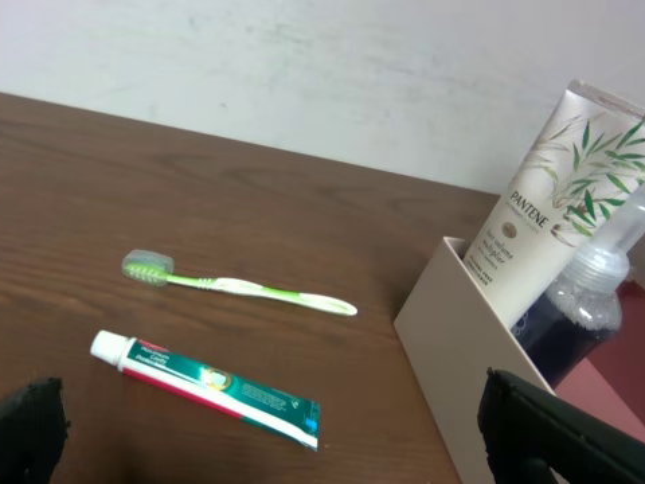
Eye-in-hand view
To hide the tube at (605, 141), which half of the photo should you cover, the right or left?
Right

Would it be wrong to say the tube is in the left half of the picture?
Yes

